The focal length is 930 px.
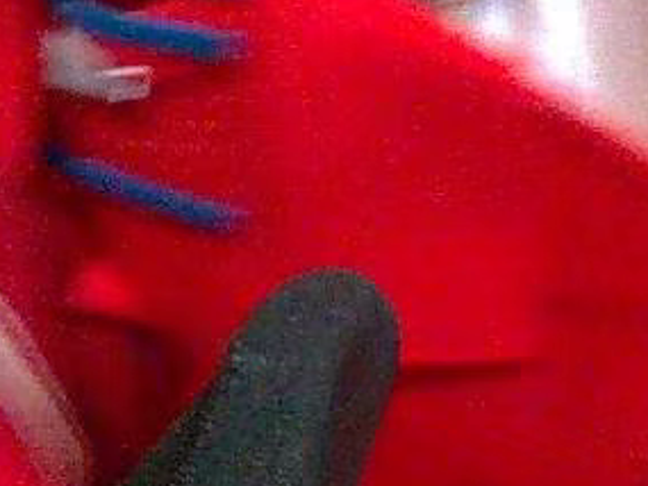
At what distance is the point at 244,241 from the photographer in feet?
0.732

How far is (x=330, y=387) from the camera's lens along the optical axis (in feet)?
0.243

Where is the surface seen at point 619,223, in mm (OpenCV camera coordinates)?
(57, -4, 171)

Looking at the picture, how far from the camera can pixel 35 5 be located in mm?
261

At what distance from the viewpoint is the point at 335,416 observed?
7.3 centimetres

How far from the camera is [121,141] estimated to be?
0.243 meters

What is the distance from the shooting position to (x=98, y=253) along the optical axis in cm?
24.9

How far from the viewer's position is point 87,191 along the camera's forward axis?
0.249 m

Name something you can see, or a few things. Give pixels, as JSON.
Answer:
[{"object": "blue hanger", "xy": [153, 35]}]

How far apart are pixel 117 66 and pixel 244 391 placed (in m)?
0.184

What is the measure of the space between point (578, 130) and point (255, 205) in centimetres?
8.0

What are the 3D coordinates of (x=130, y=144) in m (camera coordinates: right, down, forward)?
(-0.048, -0.025, 0.241)

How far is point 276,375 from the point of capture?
0.245 feet
